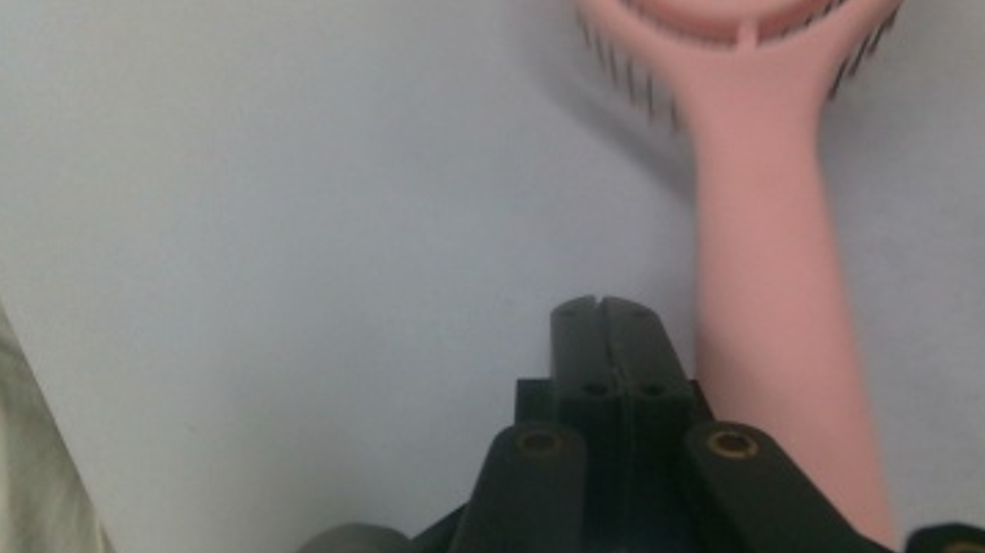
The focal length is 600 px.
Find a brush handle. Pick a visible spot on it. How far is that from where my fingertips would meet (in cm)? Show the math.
Where the fingertips would meet: pixel (593, 342), depth ≈ 11.2 cm
Brush handle: pixel (780, 375), depth ≈ 8.4 cm
Ahead = object depth − fingertip depth = 8.4 − 11.2 = -2.8 cm
Right of the fingertips ≈ 2.4 cm
Down from the fingertips ≈ 0.3 cm
Distance = √(ahead² + right² + down²) = √((-2.8)² + 2.4² + 0.3²) = 3.7 cm
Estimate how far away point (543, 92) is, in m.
0.139
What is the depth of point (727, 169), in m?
0.090
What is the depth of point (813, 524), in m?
0.057
